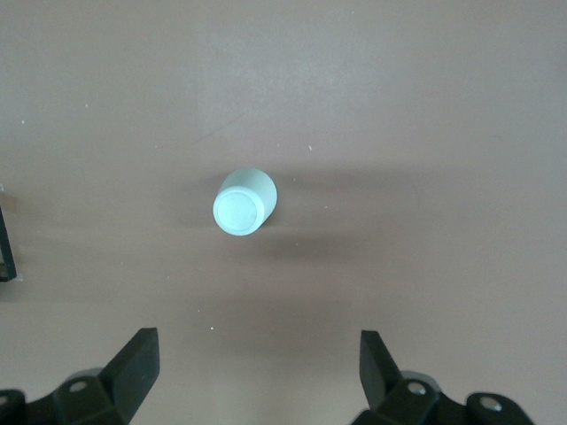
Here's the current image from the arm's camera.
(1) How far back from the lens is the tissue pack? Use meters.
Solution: I don't see a tissue pack.
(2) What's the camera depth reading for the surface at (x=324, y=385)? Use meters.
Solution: Around 0.526 m
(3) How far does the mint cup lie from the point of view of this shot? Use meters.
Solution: Around 0.365 m
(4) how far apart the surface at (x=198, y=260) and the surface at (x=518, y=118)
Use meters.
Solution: Around 0.449 m
